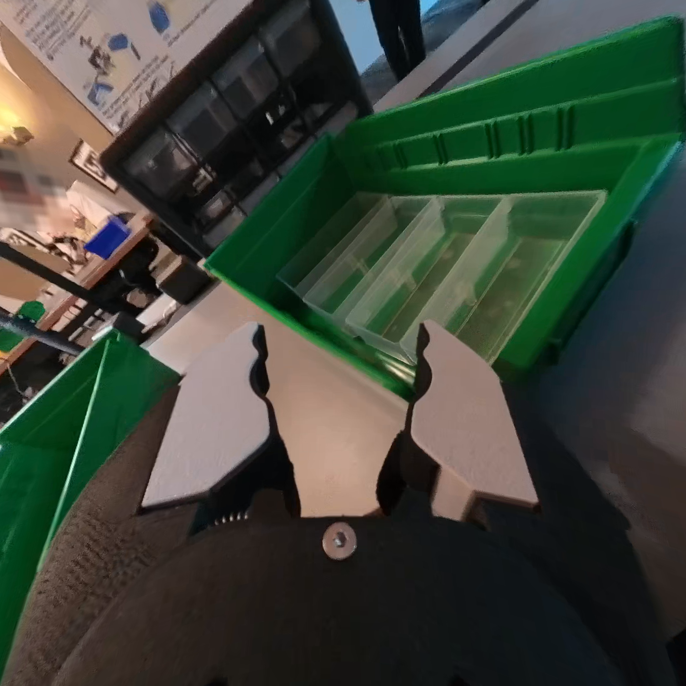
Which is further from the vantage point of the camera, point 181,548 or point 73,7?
point 73,7

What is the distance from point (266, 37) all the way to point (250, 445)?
371 millimetres

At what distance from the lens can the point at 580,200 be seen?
0.594ft

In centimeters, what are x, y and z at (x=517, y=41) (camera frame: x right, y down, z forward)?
(25.9, -44.6, 42.7)

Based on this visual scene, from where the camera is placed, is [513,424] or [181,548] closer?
[181,548]

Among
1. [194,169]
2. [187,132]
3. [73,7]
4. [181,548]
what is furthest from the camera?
[73,7]

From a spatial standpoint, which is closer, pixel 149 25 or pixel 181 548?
pixel 181 548

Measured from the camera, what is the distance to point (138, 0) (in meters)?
0.370

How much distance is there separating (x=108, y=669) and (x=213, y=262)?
30.3 cm

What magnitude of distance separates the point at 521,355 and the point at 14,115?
7469 millimetres

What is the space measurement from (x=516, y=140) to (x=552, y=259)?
0.085m

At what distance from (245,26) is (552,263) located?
33.1 cm

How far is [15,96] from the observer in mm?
4334

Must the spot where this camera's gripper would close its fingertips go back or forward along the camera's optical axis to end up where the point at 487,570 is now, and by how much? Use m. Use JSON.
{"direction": "back", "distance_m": 0.098}

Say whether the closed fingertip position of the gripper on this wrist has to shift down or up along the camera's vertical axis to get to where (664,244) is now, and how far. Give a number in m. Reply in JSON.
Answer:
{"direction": "up", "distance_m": 0.050}

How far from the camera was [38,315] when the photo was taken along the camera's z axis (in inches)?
68.39

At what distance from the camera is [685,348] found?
0.474 feet

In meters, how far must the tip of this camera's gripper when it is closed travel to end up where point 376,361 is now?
0.105

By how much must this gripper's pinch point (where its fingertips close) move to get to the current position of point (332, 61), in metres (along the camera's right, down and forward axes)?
(-0.011, -0.284, 0.157)

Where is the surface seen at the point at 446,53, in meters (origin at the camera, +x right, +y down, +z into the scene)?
(0.202, -0.565, 0.562)

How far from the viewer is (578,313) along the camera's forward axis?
0.474 ft

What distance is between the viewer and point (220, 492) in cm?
6.1

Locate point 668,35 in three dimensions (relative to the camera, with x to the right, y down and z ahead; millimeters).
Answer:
(142, -134, 125)

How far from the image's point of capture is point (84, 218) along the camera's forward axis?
2.216 metres

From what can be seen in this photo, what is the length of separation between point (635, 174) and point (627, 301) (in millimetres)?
68

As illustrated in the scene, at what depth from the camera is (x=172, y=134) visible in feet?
0.915

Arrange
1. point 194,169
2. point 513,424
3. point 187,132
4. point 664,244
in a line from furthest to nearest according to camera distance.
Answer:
point 194,169
point 187,132
point 664,244
point 513,424
